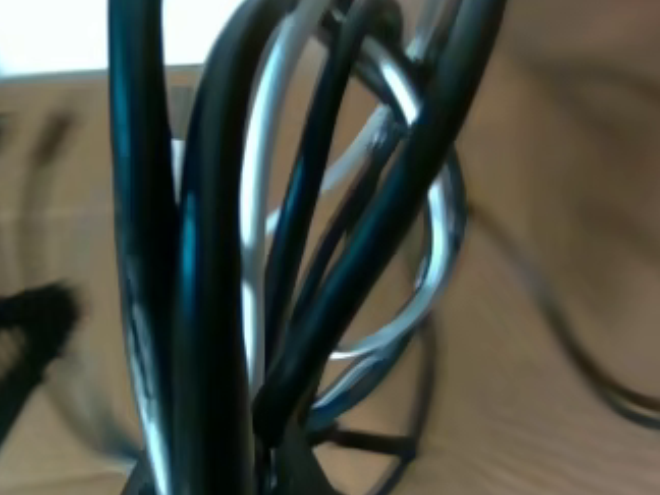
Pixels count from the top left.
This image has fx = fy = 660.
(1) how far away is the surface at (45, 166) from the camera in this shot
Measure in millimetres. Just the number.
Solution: 942
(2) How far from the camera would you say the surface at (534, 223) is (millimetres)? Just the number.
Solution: 312
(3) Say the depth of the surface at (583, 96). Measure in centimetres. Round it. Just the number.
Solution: 27
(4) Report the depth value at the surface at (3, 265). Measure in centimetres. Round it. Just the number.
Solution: 91
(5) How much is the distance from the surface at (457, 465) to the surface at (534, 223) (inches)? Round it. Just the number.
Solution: 7
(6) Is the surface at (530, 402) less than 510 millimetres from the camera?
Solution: Yes
